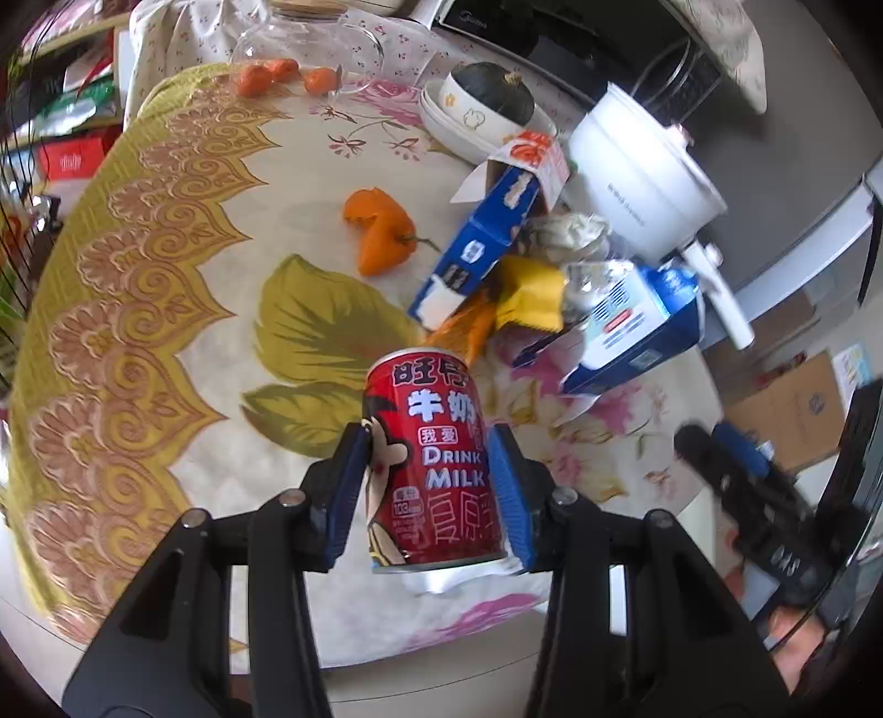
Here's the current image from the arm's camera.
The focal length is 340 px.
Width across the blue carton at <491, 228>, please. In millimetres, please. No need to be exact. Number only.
23
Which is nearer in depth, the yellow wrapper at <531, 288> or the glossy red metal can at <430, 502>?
glossy red metal can
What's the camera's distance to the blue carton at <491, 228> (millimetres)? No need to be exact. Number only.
153
